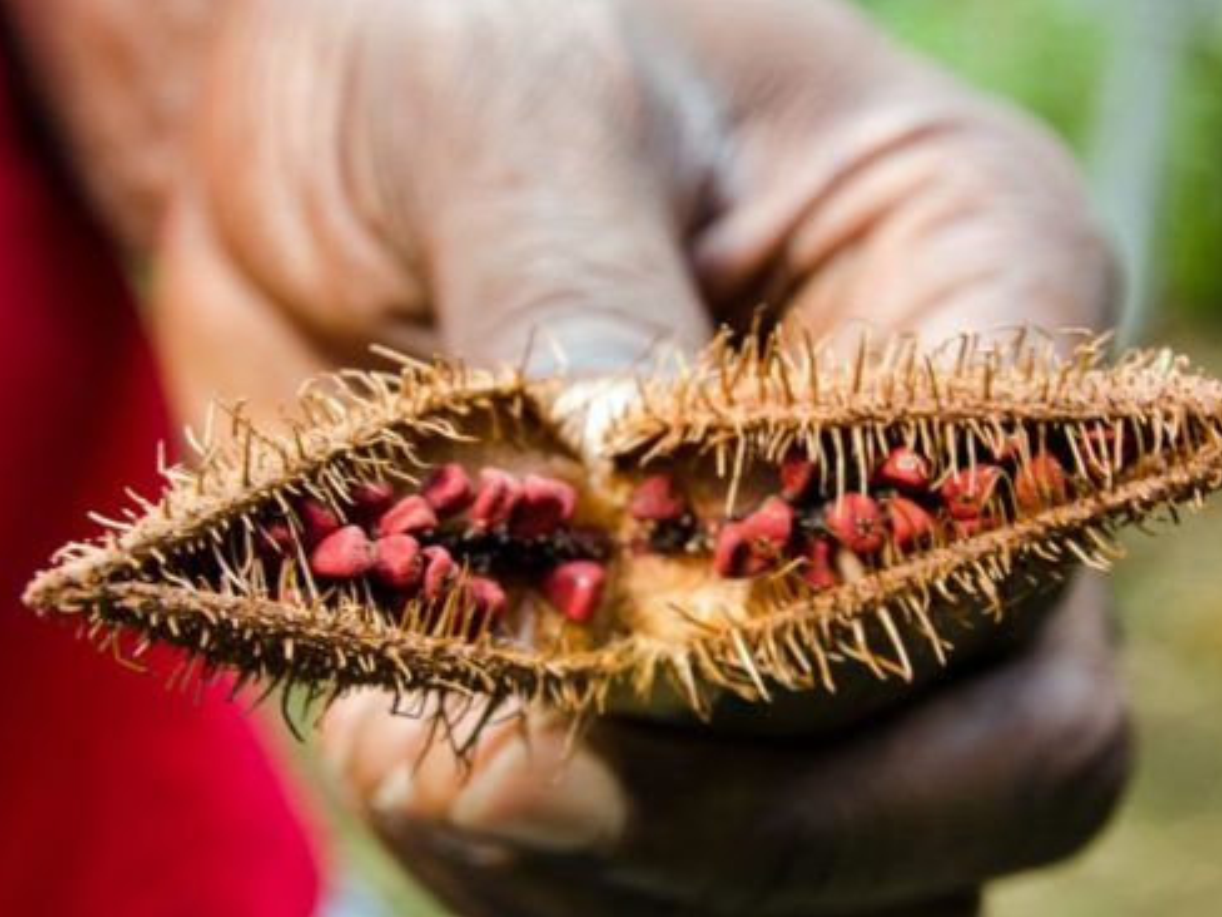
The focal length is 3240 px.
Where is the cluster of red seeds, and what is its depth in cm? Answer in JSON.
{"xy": [847, 512], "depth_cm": 23.3}
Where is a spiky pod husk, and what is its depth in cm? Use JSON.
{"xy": [664, 569], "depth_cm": 24.4}
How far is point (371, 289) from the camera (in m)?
0.273
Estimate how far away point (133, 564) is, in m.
0.212
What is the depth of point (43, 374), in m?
0.279
